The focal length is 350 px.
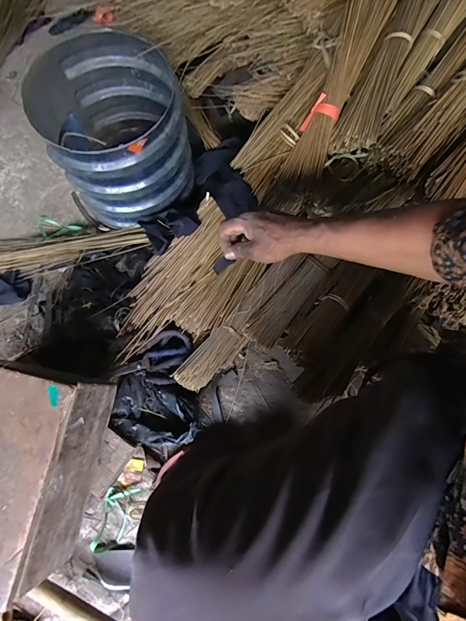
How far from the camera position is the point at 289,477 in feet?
0.931

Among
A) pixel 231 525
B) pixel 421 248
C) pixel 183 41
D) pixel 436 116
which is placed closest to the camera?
pixel 231 525

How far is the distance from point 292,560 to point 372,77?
0.665m

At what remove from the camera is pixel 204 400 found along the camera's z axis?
0.723m

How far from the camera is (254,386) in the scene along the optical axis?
2.366 ft

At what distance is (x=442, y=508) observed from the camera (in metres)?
0.321

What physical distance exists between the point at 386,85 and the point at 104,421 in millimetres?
739

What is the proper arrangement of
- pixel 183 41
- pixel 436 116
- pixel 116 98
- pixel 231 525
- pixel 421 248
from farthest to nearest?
pixel 116 98 → pixel 183 41 → pixel 436 116 → pixel 421 248 → pixel 231 525

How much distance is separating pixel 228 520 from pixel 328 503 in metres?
0.082

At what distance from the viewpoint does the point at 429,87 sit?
0.588m

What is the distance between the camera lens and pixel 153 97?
0.722 metres

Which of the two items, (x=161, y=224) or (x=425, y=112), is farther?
(x=161, y=224)

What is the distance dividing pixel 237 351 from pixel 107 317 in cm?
28.5

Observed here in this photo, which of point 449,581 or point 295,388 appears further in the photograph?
point 295,388

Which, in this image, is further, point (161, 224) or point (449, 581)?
point (161, 224)

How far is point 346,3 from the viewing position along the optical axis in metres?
0.574

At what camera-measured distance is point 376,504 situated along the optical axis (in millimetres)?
293

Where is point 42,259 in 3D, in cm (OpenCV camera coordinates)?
(-43.1, -11.5, 79.9)

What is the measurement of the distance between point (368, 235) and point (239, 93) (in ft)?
1.479

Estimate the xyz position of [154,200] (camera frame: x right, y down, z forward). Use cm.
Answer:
(-15.5, -21.7, 69.7)

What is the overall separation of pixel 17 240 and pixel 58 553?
64.5cm

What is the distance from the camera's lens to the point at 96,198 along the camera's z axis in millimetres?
671

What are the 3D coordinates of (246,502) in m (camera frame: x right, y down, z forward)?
(0.010, 0.145, 0.266)
